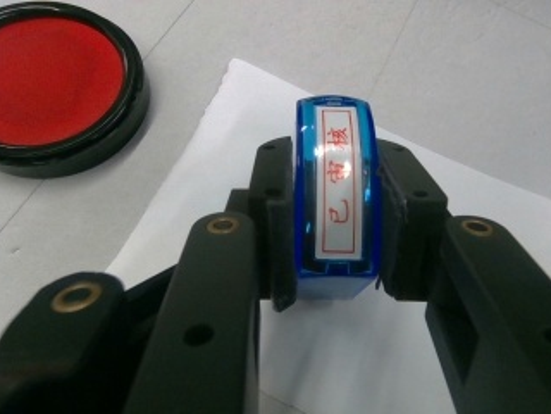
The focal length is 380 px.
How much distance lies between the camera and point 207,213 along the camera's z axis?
137mm

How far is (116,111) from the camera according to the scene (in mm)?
137

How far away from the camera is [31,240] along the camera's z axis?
132mm

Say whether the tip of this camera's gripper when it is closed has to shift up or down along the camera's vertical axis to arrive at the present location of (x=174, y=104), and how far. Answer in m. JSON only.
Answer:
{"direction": "up", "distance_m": 0.036}

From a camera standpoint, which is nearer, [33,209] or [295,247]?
[295,247]

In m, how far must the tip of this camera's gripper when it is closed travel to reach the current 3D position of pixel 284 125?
0.054

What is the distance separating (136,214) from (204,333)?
0.091 meters

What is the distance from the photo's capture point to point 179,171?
0.143 m

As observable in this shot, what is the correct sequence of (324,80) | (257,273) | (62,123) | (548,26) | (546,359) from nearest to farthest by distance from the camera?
(546,359) → (257,273) → (62,123) → (324,80) → (548,26)

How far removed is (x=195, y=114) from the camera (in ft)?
0.498

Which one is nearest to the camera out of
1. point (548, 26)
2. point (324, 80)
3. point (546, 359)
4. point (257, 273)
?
point (546, 359)

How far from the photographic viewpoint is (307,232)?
8.7 centimetres

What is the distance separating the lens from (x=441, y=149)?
0.152 meters

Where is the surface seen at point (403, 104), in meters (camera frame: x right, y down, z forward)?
(0.056, -0.045, 0.159)

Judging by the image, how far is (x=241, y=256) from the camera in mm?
69

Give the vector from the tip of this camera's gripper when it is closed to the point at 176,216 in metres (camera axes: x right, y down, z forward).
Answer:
(-0.048, 0.008, 0.029)

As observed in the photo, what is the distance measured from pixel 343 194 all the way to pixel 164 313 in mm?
45

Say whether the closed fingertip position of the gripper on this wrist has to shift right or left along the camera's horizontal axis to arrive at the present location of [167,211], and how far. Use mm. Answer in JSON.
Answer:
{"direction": "left", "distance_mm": 51}

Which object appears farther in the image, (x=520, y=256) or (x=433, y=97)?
(x=433, y=97)

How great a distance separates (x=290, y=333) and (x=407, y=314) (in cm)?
4.1

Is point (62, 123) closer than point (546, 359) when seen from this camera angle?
No

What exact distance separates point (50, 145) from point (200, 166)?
49mm

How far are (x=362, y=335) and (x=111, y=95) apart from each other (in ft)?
0.402

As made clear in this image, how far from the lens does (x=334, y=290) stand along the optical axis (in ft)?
0.329

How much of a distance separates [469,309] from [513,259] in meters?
0.013

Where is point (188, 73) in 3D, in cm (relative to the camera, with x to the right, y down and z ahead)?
(-3.6, -5.6, 15.8)

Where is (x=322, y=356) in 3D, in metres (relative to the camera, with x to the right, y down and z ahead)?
(0.016, 0.049, 0.122)
